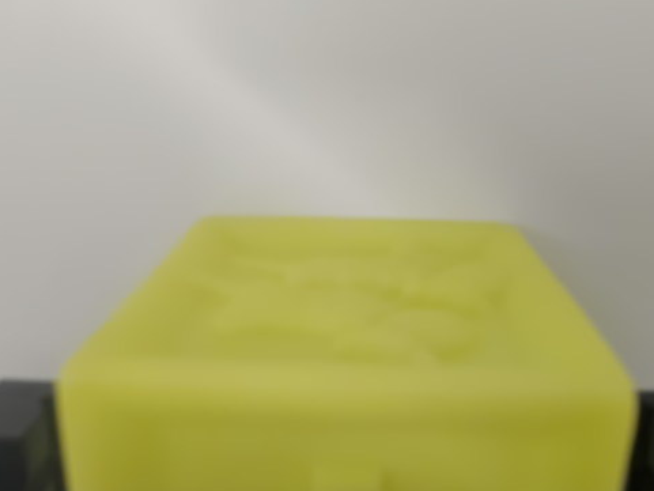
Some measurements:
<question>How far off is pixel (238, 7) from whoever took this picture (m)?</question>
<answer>0.107 metres.</answer>
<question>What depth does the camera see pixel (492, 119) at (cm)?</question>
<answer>Roughly 11.2 centimetres.</answer>
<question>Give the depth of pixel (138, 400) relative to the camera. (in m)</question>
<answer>Its depth is about 0.072 metres.</answer>
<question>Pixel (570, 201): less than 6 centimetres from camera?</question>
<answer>no</answer>
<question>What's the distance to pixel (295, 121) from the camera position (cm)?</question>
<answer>I'd say 11.3 centimetres.</answer>
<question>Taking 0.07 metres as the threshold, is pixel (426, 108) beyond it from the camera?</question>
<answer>yes</answer>
